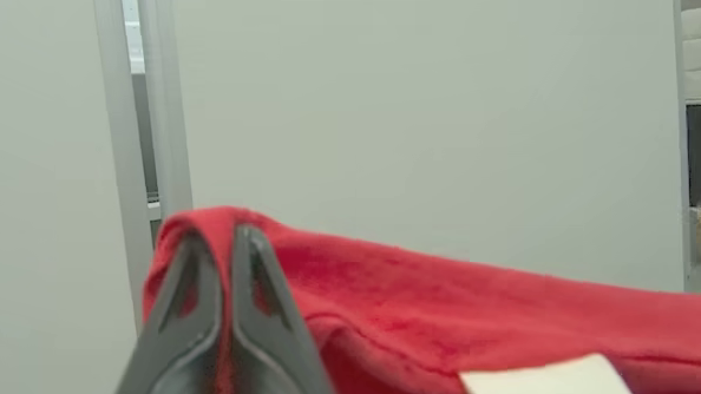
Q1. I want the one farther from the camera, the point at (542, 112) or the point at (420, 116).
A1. point at (542, 112)

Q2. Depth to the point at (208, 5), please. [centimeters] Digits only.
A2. 64.6

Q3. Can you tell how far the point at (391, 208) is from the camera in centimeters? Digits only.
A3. 81.9

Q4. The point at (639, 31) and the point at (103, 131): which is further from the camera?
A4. point at (639, 31)

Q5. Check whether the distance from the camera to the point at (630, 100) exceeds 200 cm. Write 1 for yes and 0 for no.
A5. 0

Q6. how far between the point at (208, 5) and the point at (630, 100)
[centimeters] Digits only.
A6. 83.1

